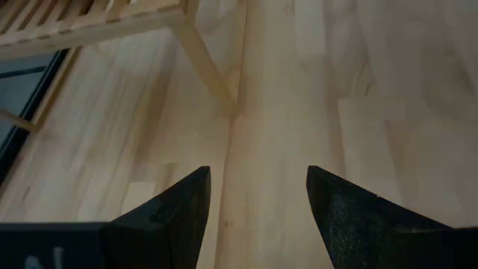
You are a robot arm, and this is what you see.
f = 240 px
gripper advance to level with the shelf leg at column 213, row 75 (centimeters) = 18.0
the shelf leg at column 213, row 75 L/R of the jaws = left
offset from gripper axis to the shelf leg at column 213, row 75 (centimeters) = left: 4.1, then up: 2.8
